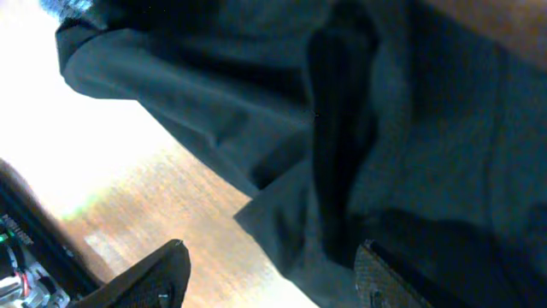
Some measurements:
Need the left-right offset of the dark fabric at (402, 163) wrt the fingertips.
1: right 6.2 cm 2: left 6.2 cm
Answer: 1
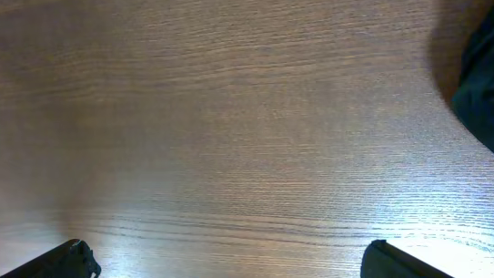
Need the left-right offset of the dark fabric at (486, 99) wrt the fingertips.
1: right 20.4 cm 2: left 20.4 cm
Answer: 1
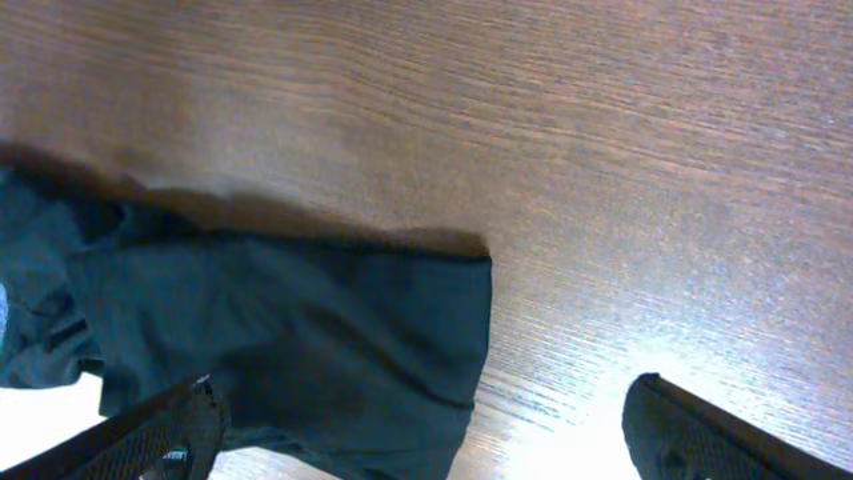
Need the left-right offset of the black cloth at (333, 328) wrt the fingertips.
1: left 5.7 cm 2: right 5.7 cm
Answer: 1
